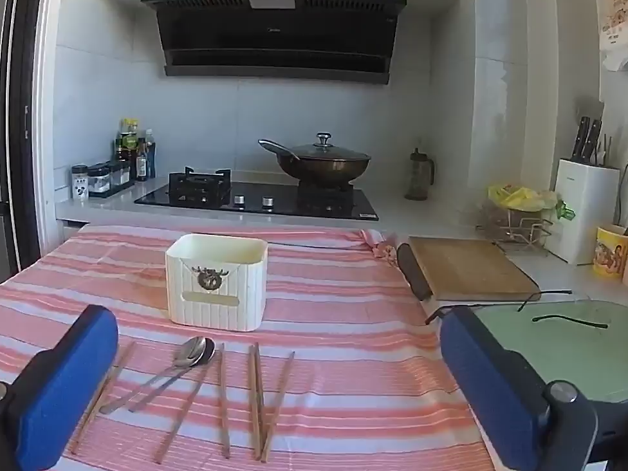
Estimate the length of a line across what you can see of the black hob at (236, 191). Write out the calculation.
Actual size ≈ 70.2 cm
Edge pixels: (165, 186), (368, 201)
Apparent size = √((368 - 165)² + (201 - 186)²) = 204 px
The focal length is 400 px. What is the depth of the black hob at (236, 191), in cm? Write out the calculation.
Distance = focal length × actual size / apparent size = 400 × 70.2 / 204 = 137.6 cm
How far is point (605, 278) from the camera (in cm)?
67.4
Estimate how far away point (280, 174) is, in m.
1.63
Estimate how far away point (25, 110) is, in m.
1.00
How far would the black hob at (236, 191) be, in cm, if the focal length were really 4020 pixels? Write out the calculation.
Distance = focal length × actual size / apparent size = 4020 × 70.2 / 204 = 1383.4 cm
